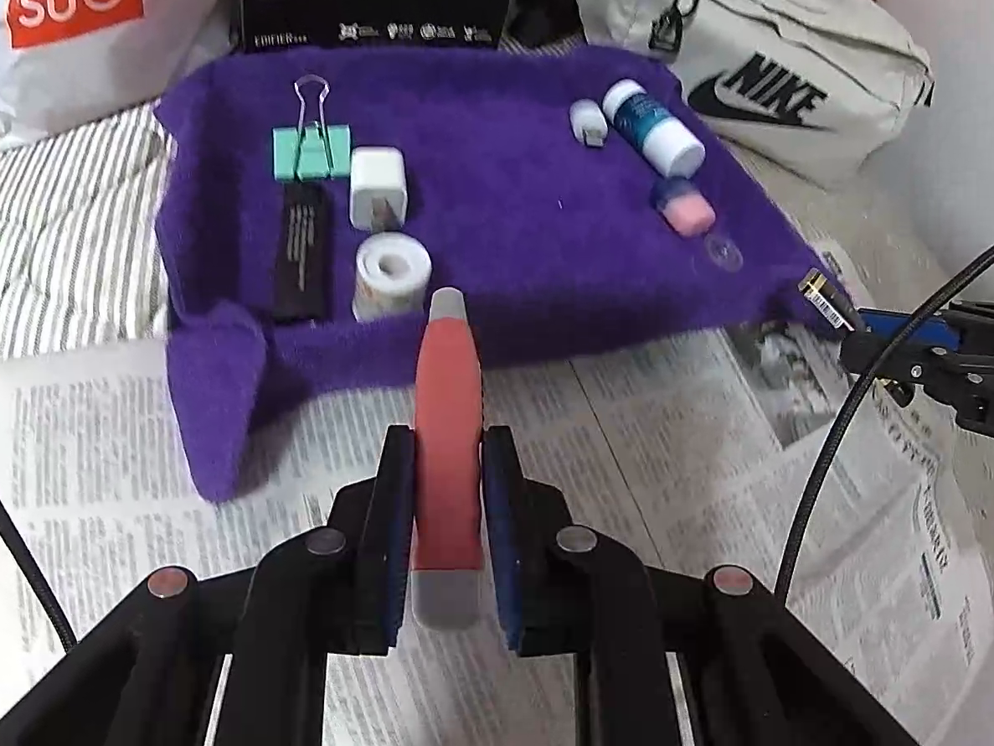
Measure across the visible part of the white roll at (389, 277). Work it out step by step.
Real size ≈ 2.7 cm
Edges: (356, 275), (428, 281)
Size in the image = √((428 - 356)² + (281 - 275)²) = 72 px
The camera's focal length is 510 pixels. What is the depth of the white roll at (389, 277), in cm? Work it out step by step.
Distance from the camera = focal length × real size / size in the image = 510 × 2.7 / 72 = 19.1 cm
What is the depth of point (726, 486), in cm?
19.8
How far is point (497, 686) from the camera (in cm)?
13.9
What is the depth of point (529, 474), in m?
0.19
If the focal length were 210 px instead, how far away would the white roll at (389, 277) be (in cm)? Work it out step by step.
Distance from the camera = focal length × real size / size in the image = 210 × 2.7 / 72 = 7.9 cm
